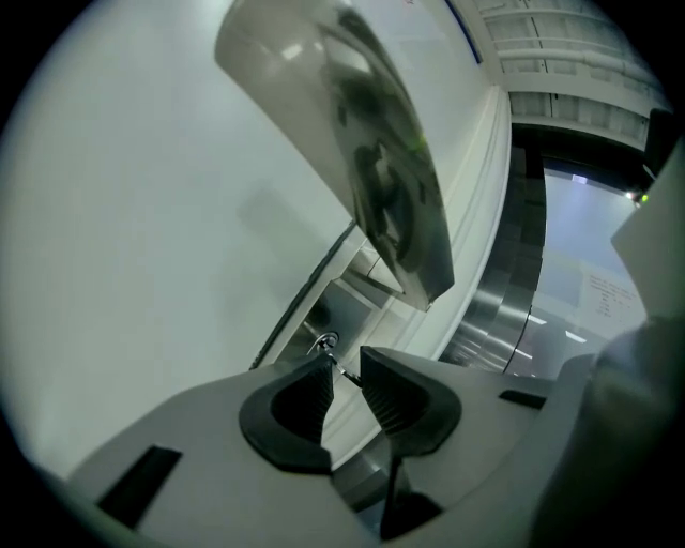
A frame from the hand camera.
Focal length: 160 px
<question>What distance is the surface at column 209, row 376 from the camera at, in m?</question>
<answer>Somewhere near 0.077 meters.</answer>
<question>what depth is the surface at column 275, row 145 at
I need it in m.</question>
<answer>It's about 0.064 meters away.</answer>
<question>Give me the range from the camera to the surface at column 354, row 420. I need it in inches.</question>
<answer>Its depth is about 5.7 inches.</answer>
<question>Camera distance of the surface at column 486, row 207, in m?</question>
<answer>The depth is 0.179 meters.</answer>
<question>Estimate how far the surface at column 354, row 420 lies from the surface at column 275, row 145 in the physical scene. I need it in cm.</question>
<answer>24.7 centimeters or so.</answer>
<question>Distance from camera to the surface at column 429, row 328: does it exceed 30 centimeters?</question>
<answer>no</answer>
